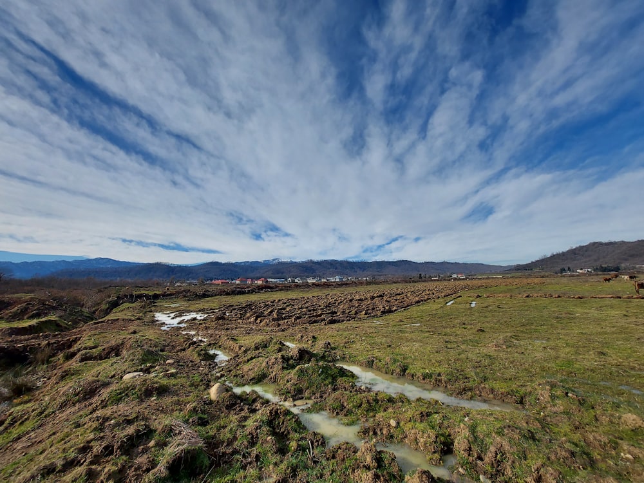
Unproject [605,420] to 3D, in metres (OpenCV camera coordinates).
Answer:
(7.93, 5.02, 7.04)

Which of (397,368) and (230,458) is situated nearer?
(230,458)

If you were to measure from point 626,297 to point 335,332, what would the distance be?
123 feet

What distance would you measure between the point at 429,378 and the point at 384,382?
1834 millimetres

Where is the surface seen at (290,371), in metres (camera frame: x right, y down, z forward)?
(-1.34, 5.58, 10.75)

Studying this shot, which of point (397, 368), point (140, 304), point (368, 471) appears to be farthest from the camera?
point (140, 304)

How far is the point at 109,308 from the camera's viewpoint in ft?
165

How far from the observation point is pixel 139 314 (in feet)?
127

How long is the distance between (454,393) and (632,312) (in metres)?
25.8

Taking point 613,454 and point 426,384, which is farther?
point 426,384

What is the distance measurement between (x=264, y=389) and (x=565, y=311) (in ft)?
96.9

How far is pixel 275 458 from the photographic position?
6020 mm

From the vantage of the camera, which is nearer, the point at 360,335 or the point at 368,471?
the point at 368,471

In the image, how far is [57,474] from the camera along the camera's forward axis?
17.0 ft

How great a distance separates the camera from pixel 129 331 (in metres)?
21.8

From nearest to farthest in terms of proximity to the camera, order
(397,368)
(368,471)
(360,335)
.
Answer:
(368,471) < (397,368) < (360,335)

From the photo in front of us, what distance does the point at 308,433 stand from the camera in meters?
7.07

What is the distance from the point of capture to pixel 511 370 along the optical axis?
34.9ft

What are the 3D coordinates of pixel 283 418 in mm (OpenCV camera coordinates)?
(-1141, 5285, 7480)

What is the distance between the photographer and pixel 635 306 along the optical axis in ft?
82.6

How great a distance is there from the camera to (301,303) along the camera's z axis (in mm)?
44531

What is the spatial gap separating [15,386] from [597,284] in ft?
267

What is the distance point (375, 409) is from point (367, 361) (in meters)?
4.51
